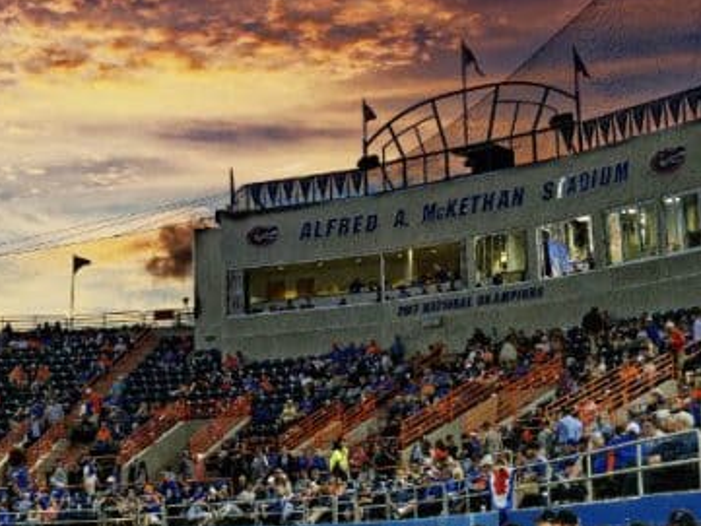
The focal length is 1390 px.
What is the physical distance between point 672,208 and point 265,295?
64.9 feet

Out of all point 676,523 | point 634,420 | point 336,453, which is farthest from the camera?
point 336,453

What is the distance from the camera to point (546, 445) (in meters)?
27.3

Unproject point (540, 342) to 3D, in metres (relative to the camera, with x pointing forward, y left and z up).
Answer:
(44.67, -5.99, -2.50)

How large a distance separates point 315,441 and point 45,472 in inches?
364

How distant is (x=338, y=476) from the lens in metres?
36.6

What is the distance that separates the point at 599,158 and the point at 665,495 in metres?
28.4

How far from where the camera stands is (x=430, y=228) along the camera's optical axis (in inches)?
2041

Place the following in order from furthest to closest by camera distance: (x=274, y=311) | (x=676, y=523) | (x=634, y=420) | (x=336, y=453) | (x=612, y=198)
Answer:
(x=274, y=311) → (x=612, y=198) → (x=336, y=453) → (x=634, y=420) → (x=676, y=523)

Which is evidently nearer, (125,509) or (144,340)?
(125,509)

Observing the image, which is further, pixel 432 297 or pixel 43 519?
pixel 432 297

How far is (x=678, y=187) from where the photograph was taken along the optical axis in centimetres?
4333

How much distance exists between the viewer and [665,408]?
22678 mm

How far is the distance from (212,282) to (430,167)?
1060cm

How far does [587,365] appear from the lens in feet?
125

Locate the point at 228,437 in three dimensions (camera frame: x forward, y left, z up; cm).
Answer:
(4739, 418, -592)

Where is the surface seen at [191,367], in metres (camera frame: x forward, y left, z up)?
(53.73, 6.17, -4.04)

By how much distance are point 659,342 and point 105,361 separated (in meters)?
26.1

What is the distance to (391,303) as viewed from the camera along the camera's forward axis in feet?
170

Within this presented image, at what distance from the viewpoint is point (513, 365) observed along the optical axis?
43.1 m

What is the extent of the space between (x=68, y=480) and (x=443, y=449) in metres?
15.8

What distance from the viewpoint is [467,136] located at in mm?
53056
